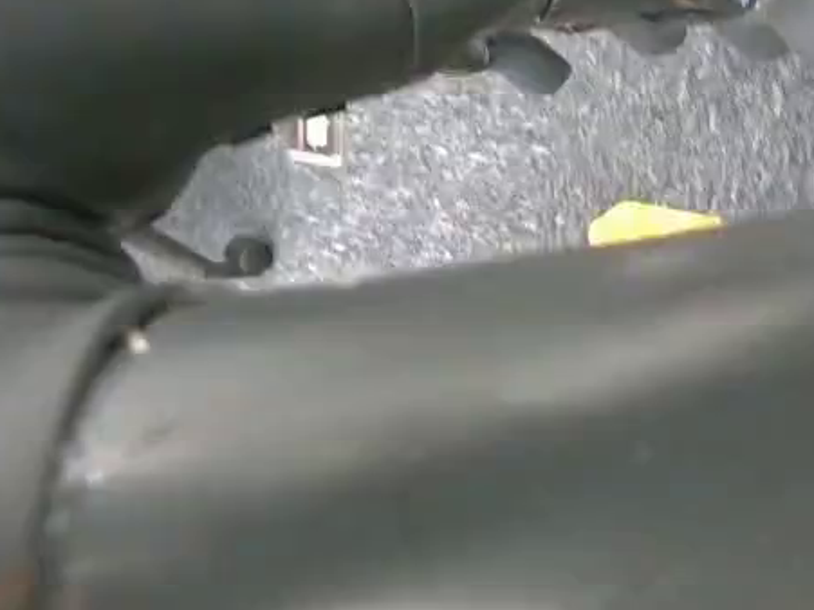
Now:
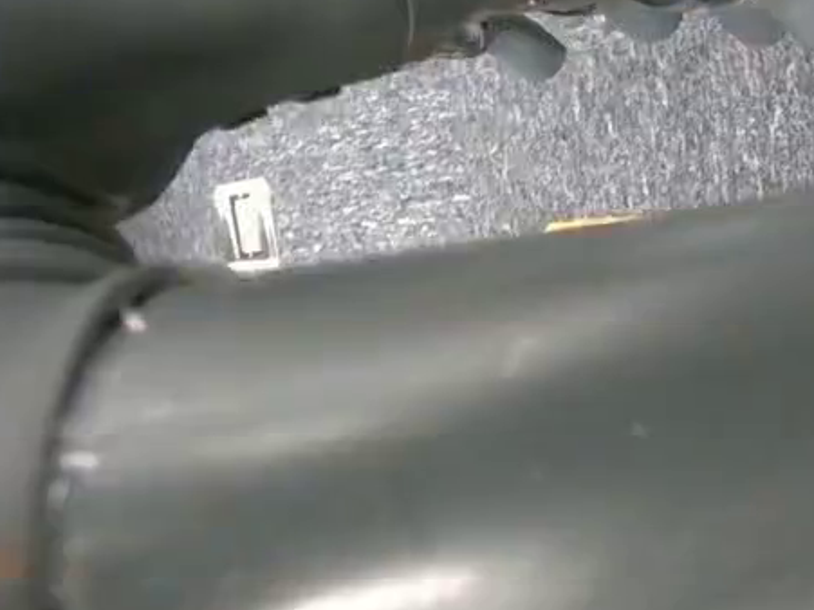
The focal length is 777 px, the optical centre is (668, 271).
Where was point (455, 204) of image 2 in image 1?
[524, 159]
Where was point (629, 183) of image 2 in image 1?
[714, 187]
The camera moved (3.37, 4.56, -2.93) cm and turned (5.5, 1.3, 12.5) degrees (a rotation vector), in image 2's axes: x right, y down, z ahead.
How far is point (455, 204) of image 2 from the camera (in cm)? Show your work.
Same point in image 1: (524, 159)
Lens distortion: small
Without the rotation = (524, 159) rotated by (-5.5, -1.3, -12.5) degrees = (494, 269)
Parallax in y = 269 - 204 = 65 px
Pixels from centre = 269 - 271 = -2 px
Depth = (focal length · move down - pixels from centre · move ahead) / parallax = (777 · 4.56 - (-2) · (-2.93)) / 65 = (3543.12 - 5.86) / 65 = 3537.26 / 65 = 54.4 cm
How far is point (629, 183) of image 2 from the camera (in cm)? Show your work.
Same point in image 1: (714, 187)
Lens distortion: small
Without the rotation = (714, 187) rotated by (-5.5, -1.3, -12.5) degrees = (685, 255)
Parallax in y = 255 - 183 = 72 px
Pixels from centre = 255 - 271 = -16 px
Depth = (focal length · move down - pixels from centre · move ahead) / parallax = (777 · 4.56 - (-16) · (-2.93)) / 72 = (3543.12 - 46.88) / 72 = 3496.24 / 72 = 48.6 cm
